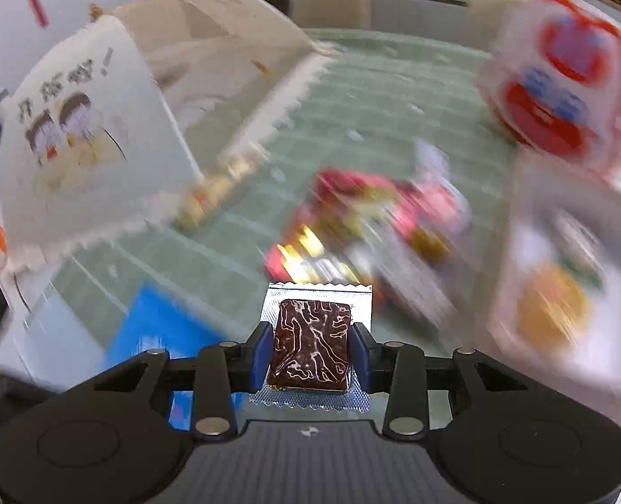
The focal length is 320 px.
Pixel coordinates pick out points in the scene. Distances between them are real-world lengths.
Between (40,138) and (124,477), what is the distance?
1.533 feet

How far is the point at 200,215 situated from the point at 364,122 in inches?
9.46

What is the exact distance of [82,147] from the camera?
1.059ft

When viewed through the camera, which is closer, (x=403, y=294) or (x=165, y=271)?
(x=403, y=294)

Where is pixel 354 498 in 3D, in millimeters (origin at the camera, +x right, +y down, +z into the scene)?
(6, 36, 38)

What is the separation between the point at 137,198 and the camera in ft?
1.172

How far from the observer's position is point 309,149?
1.272 feet

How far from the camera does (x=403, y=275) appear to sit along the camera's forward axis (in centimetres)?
24.8

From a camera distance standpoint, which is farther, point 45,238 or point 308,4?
point 308,4

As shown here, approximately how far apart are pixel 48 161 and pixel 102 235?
0.133m

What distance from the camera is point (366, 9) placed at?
83.8 cm

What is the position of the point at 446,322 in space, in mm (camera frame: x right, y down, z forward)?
(109, 56, 243)

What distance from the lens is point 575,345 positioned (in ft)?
0.575

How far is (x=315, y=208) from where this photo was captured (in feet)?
0.997

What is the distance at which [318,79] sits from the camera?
1.638 feet

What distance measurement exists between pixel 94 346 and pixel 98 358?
0.016 metres

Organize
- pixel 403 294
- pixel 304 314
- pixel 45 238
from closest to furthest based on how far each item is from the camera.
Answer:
pixel 304 314, pixel 403 294, pixel 45 238

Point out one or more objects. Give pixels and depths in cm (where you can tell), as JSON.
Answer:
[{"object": "clear-wrapped brown snack bar", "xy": [311, 342]}, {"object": "white paper bag", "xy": [85, 130], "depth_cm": 31.6}]
